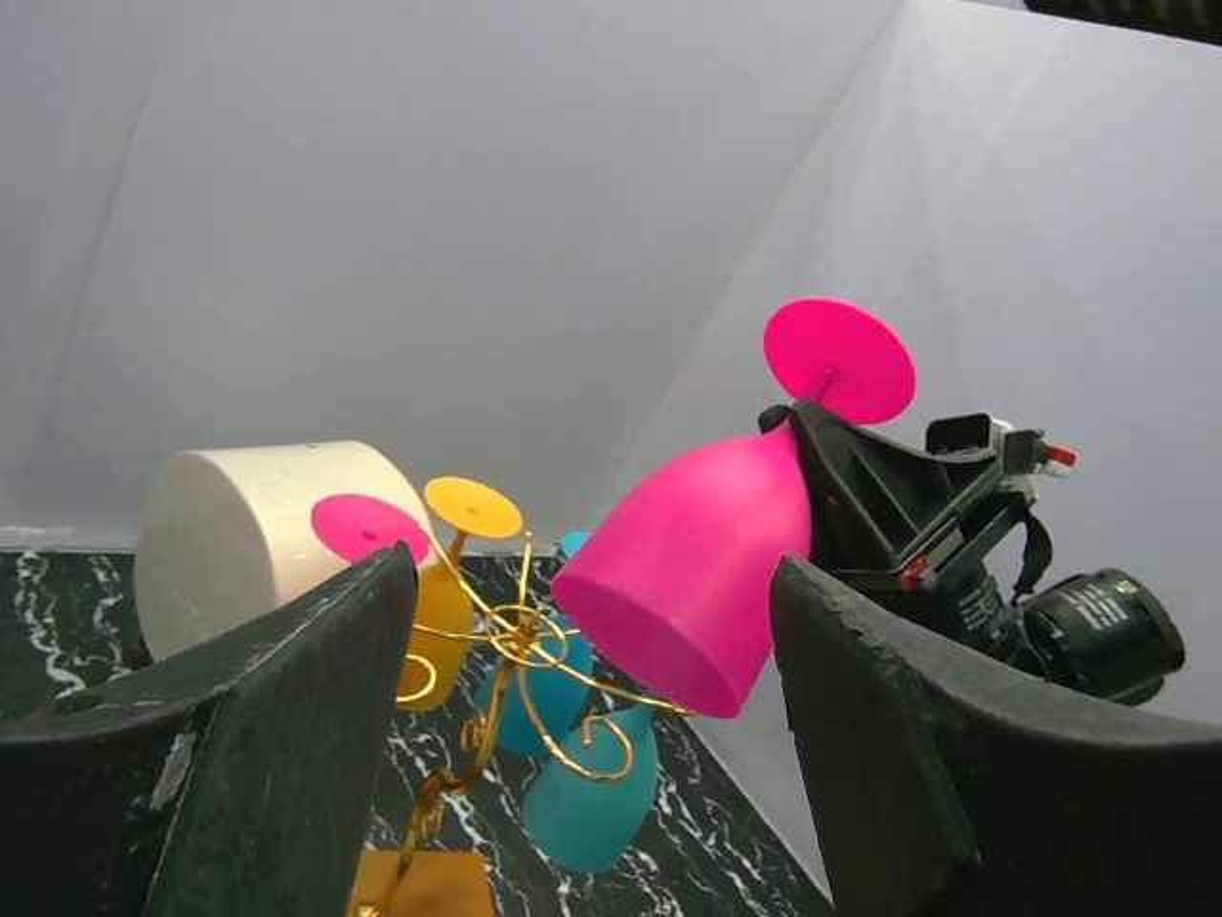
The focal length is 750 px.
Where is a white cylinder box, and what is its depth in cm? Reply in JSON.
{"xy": [231, 549], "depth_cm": 59.7}
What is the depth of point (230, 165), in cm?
69.5
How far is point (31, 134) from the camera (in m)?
0.601
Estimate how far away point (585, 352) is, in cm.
106.8
